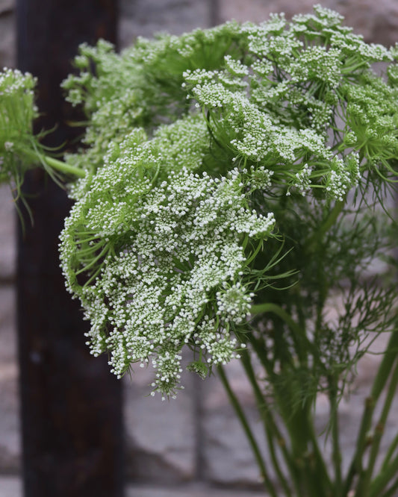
[INFO] depth diff the spot at (355, 14) - the thin green stalk near (334, 436): 19.6 centimeters
[INFO] far object the spot at (175, 313) vs the spot at (61, 66): The spot at (61, 66)
[INFO] the cluster of tiny white flowers near (164, 267) range from camera: 29.5 centimeters
[INFO] the spot at (337, 101) observed depth: 31.7 centimeters
[INFO] straight-line distance the cluster of tiny white flowers near (164, 267) to the thin green stalk near (334, 436): 16.2 centimeters
